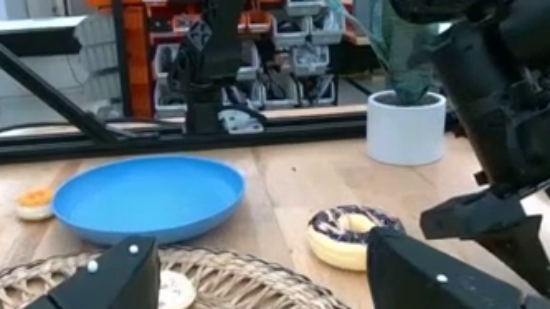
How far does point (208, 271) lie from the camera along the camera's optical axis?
1.397 ft

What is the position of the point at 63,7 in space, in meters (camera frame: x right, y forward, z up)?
(-1.727, 4.227, 1.196)

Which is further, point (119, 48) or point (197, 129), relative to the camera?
point (119, 48)

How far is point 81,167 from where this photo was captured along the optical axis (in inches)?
27.51

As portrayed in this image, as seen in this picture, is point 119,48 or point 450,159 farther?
point 119,48

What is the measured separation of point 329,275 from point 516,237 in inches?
5.46

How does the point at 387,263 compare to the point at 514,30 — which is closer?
the point at 387,263

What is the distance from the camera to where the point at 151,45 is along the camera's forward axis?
243.2 cm

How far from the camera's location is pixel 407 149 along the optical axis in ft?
2.229

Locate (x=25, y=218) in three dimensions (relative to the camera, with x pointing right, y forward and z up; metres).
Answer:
(-0.264, 0.541, -0.068)

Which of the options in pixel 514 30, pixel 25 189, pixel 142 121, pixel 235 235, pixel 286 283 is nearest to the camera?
pixel 514 30

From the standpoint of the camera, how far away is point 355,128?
2.624ft

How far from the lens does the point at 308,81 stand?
242.5cm

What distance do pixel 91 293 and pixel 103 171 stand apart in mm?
557

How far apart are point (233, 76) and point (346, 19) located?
1717mm

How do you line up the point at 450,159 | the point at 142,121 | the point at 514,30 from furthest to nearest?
the point at 142,121 > the point at 450,159 > the point at 514,30

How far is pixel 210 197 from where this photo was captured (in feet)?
1.859

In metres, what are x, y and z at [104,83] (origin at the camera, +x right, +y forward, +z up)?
(-0.858, 2.626, 0.355)

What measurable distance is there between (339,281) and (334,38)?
1958mm

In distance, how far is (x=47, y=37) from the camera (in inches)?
134.27

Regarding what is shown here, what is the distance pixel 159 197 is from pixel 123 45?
2012 mm

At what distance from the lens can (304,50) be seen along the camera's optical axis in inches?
91.56

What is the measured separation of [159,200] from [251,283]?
0.661 ft
